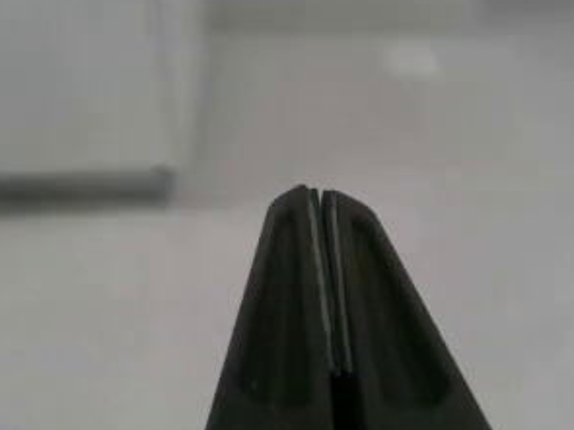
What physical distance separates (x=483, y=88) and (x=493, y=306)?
52.5 cm

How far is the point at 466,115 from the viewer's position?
120.1cm

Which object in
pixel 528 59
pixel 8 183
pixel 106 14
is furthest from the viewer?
pixel 528 59

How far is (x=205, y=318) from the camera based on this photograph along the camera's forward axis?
869 mm

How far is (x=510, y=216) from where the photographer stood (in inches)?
40.40

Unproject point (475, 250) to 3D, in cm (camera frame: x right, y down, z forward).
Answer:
(28.9, 5.5, 97.9)

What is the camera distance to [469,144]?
114.4 centimetres

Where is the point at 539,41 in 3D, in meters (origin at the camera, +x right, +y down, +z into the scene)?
(0.546, -0.372, 1.392)

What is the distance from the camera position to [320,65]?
1.299m

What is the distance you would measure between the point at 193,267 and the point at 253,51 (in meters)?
0.576

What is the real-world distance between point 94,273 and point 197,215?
18.3 centimetres

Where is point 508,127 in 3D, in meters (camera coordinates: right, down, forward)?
(0.408, -0.159, 1.182)

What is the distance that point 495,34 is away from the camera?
1.405 meters

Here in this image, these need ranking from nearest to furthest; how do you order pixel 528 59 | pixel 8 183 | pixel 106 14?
pixel 106 14 < pixel 8 183 < pixel 528 59

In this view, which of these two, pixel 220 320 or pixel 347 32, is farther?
pixel 347 32

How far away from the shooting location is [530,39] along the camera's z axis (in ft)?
4.564

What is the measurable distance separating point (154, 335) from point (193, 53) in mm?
450

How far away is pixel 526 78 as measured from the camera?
1292mm

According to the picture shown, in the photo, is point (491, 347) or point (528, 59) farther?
point (528, 59)

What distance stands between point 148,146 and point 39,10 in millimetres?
231

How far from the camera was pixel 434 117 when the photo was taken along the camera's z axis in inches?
46.97

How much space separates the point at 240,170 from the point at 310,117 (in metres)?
0.190
